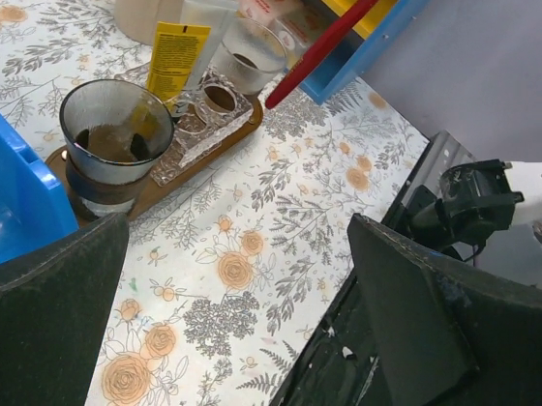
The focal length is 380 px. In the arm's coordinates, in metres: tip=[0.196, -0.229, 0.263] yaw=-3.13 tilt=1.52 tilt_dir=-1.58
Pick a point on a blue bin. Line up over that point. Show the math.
Blue bin: pixel (5, 208)
Where the gripper would land: (124, 350)
Offset right in the picture ≈ -0.130 m
Offset up in the picture ≈ 0.107 m
Picture right, in the arm's axes = (cos(yaw), sin(yaw)) = (cos(-3.13), sin(-3.13)) = (-1.000, -0.012)
Picture up, in the arm's axes = (-sin(yaw), cos(yaw)) = (0.012, -1.000)
Move = offset right · picture right + offset up · picture up = -0.130 · (-1.000, -0.012) + 0.107 · (0.012, -1.000) = (0.131, -0.105) m
Target = tip + move = (0.196, -0.229) + (0.131, -0.105) = (0.327, -0.334) m
Length of the move = √(0.131² + (-0.105)²) = 0.168 m
Lined up already (within 0.02 m)? 0.168 ≥ 0.02, so no
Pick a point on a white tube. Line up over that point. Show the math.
White tube: pixel (203, 10)
Where the gripper would land: (124, 350)
Offset right in the picture ≈ -0.012 m (as if seen from straight overhead; perspective puts the point's pixel right of the landing spot)
Offset up in the picture ≈ 0.231 m
Picture right, in the arm's axes = (cos(yaw), sin(yaw)) = (cos(-3.13), sin(-3.13)) = (-1.000, -0.012)
Picture up, in the arm's axes = (-sin(yaw), cos(yaw)) = (0.012, -1.000)
Move = offset right · picture right + offset up · picture up = -0.012 · (-1.000, -0.012) + 0.231 · (0.012, -1.000) = (0.015, -0.231) m
Target = tip + move = (0.196, -0.229) + (0.015, -0.231) = (0.211, -0.460) m
Length of the move = √(0.015² + (-0.231)²) = 0.231 m
Lined up already (within 0.02 m)? 0.231 ≥ 0.02, so no
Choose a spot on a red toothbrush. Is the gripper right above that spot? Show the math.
Red toothbrush: pixel (337, 31)
Where the gripper would land: (124, 350)
Offset right in the picture ≈ 0.075 m
Offset up in the picture ≈ 0.177 m
Picture right, in the arm's axes = (cos(yaw), sin(yaw)) = (cos(-3.13), sin(-3.13)) = (-1.000, -0.012)
Picture up, in the arm's axes = (-sin(yaw), cos(yaw)) = (0.012, -1.000)
Move = offset right · picture right + offset up · picture up = 0.075 · (-1.000, -0.012) + 0.177 · (0.012, -1.000) = (-0.073, -0.178) m
Target = tip + move = (0.196, -0.229) + (-0.073, -0.178) = (0.123, -0.407) m
Length of the move = √((-0.073)² + (-0.178)²) = 0.192 m
Lined up (within 0.02 m)? 0.192 ≥ 0.02, so no
